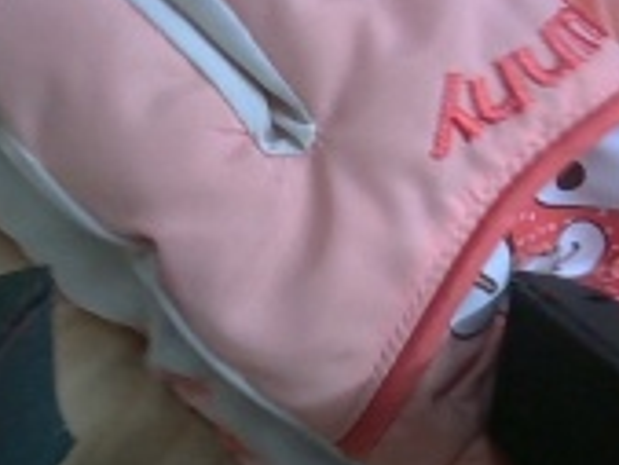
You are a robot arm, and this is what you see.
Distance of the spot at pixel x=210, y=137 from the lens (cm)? around 9.5 centimetres
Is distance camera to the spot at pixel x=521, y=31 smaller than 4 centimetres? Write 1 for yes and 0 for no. 0
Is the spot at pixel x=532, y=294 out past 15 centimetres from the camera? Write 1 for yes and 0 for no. 0
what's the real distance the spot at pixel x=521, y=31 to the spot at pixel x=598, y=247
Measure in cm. around 2.8 centimetres
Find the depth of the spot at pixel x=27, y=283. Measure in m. around 0.090 metres
